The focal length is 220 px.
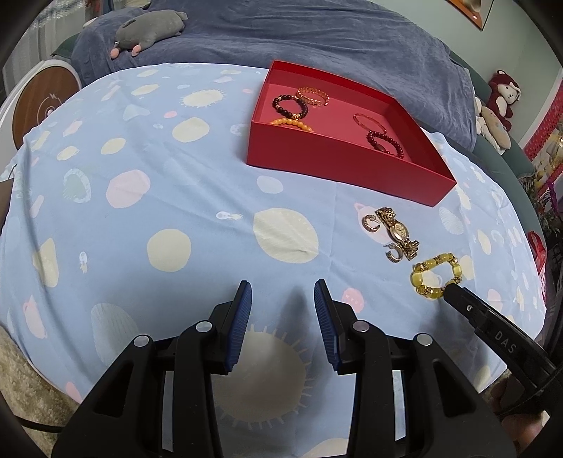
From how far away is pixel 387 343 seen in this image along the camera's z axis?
66mm

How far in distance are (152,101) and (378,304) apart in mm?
383

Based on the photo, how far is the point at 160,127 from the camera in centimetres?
21.0

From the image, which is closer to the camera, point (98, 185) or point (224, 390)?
point (224, 390)

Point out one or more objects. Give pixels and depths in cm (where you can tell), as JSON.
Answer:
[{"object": "round wooden stool", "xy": [38, 103]}, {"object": "gold watch", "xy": [398, 233], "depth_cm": 18.8}, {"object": "yellow bead bracelet", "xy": [434, 278]}, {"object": "red box", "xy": [344, 166], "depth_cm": 19.2}, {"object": "blue-covered sofa", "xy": [316, 38]}, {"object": "grey plush toy", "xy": [147, 29]}]

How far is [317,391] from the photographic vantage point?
10.8 cm

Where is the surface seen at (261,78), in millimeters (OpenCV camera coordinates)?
(-38, -285, 340)

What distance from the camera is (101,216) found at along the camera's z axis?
0.450 feet

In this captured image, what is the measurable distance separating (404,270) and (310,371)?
12.1cm

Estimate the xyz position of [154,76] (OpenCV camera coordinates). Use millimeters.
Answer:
(-260, -309, 302)

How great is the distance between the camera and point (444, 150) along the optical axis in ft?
1.12

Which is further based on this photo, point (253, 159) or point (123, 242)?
point (253, 159)

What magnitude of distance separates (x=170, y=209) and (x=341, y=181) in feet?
0.53

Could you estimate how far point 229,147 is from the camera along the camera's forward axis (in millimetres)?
208

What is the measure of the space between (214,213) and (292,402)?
14.6 cm

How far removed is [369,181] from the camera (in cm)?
20.7

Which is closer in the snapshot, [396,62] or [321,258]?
[321,258]

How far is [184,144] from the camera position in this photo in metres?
0.20
